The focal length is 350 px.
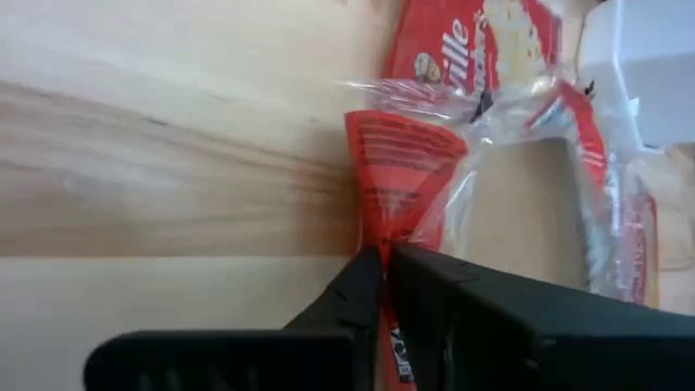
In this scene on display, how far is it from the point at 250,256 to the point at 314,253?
20 millimetres

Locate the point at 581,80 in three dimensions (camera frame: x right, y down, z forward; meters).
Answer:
(0.174, -0.089, 0.263)

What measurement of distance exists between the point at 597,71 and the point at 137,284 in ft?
1.033

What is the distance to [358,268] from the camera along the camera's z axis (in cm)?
8.3

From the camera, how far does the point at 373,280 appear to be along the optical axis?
3.02 inches

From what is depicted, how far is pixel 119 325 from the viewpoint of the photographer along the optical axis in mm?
73

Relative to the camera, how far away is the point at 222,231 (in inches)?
3.44

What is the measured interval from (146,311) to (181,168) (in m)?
0.033

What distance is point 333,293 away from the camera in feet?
0.233

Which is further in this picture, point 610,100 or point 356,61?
point 610,100

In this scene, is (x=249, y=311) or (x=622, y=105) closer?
(x=249, y=311)

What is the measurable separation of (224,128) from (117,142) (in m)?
0.024

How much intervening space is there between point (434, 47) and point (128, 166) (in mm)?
118

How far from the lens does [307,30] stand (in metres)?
0.110

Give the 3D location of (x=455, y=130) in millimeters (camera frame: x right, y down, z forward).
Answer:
(43, -28, 143)

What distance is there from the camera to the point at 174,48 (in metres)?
0.084

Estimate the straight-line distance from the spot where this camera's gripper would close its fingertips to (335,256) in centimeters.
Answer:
1.5

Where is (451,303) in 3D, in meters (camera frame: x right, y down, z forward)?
(0.018, 0.019, 0.064)

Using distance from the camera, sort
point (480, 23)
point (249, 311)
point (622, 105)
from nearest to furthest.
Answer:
point (249, 311)
point (480, 23)
point (622, 105)

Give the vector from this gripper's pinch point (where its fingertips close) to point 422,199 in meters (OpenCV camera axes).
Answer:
(0.014, -0.019, 0.009)

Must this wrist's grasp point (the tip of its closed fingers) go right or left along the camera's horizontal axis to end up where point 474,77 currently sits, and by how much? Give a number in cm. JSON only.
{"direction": "right", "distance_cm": 4.3}

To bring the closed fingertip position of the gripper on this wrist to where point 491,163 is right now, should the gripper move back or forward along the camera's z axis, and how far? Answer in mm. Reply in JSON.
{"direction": "forward", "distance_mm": 68}

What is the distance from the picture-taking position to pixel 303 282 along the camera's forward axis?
102 mm

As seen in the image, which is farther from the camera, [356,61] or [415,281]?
[356,61]

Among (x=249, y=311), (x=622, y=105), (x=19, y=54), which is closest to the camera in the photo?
(x=19, y=54)

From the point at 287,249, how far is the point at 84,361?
5.0 centimetres

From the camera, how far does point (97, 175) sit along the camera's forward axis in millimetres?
72
